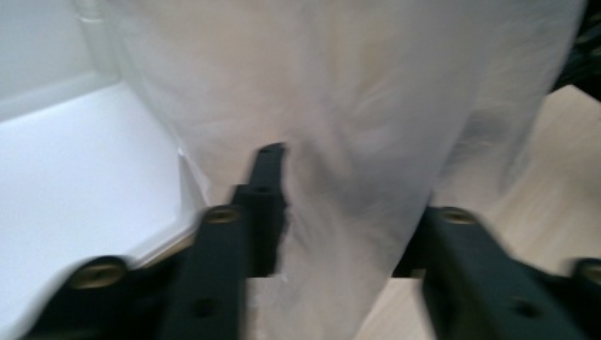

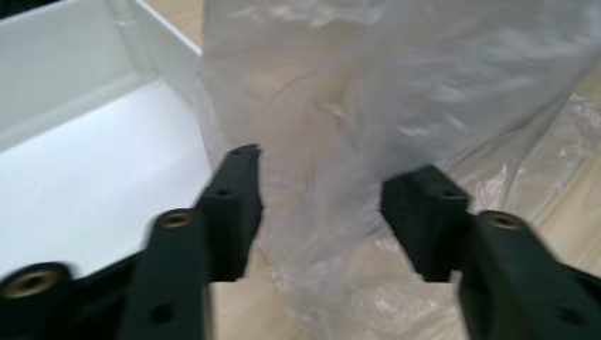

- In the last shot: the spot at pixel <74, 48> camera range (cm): 27.0
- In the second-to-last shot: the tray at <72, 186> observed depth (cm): 22.9
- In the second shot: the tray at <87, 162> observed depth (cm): 25.4
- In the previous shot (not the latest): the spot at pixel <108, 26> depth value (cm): 25.5
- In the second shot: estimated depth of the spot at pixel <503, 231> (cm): 6.8
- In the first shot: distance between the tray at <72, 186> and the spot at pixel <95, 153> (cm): 3.2
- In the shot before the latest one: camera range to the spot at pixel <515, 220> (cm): 28.9
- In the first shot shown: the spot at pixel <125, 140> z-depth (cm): 25.9
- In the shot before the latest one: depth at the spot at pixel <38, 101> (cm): 26.2
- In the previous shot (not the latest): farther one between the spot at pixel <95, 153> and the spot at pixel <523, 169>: spot at pixel <523, 169>
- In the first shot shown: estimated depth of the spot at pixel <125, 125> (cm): 26.8
